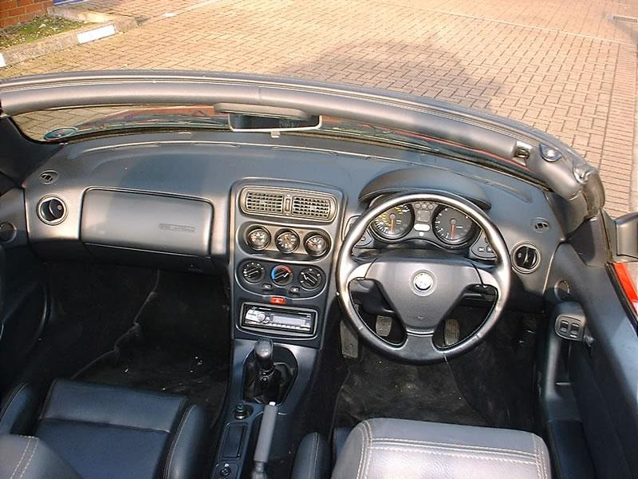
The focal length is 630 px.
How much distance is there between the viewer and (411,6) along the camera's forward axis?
41.0 ft

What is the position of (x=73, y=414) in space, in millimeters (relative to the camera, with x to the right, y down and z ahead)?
(-959, 684, 2467)

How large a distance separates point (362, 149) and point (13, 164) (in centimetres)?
161

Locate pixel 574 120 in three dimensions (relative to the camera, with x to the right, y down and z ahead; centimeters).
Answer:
(302, -141, 745)

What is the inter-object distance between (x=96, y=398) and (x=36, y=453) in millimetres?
1118

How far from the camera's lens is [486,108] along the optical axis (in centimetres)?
750

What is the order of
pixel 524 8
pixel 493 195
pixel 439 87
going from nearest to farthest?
pixel 493 195 < pixel 439 87 < pixel 524 8

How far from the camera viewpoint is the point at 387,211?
268cm

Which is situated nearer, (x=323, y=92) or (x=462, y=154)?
(x=323, y=92)

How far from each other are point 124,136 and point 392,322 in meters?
1.64

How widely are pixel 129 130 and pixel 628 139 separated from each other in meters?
6.06

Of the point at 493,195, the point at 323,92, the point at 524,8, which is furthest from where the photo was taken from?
the point at 524,8

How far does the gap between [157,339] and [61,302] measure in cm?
60

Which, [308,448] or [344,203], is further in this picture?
[344,203]

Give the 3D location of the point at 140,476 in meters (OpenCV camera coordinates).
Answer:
(-0.64, 0.84, 2.25)

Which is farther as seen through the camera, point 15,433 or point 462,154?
point 462,154

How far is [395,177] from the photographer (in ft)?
8.77

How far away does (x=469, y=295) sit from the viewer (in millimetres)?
2797

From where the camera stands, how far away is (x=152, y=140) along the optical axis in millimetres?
3012

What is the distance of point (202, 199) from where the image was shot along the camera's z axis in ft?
9.55

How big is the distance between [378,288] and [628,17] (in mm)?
13510

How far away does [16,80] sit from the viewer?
2.13m

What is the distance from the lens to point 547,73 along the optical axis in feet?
30.1
